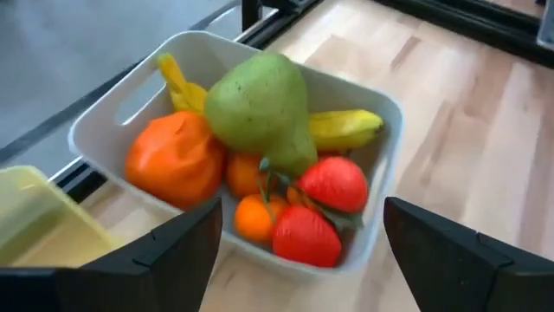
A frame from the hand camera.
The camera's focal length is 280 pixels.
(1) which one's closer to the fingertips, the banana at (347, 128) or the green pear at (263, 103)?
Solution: the green pear
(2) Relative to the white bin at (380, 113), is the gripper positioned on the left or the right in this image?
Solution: left
